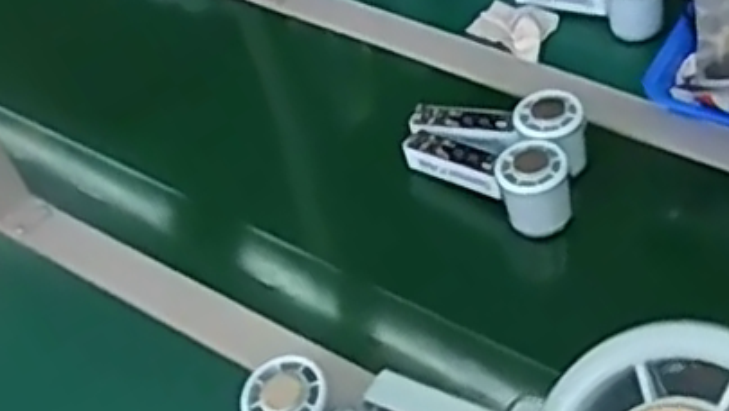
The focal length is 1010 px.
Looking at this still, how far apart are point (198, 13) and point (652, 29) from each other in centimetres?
57.0

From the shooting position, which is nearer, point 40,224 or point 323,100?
point 40,224

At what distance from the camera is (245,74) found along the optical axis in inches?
50.23

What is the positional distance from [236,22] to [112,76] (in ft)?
0.77

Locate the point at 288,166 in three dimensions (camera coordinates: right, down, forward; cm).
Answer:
(-9.5, -5.1, 132.7)

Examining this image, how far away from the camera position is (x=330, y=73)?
3.869ft

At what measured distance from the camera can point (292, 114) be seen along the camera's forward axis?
126.9cm

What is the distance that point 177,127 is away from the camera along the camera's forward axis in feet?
4.55

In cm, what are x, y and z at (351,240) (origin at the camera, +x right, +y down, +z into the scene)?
(-1.5, 4.4, 131.7)

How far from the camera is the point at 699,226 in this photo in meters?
0.88

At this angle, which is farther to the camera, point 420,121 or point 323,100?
point 323,100

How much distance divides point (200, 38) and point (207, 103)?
0.337 ft

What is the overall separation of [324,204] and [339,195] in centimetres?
3.7

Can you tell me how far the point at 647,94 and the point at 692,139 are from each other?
0.06 meters

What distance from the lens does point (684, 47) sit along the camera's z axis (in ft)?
2.85

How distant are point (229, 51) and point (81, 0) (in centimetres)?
19.2

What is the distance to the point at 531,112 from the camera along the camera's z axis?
2.650 ft

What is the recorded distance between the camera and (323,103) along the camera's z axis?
4.024ft

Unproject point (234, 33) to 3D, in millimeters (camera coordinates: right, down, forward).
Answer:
(-154, -207, 1236)

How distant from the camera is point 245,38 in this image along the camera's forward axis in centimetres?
123.9
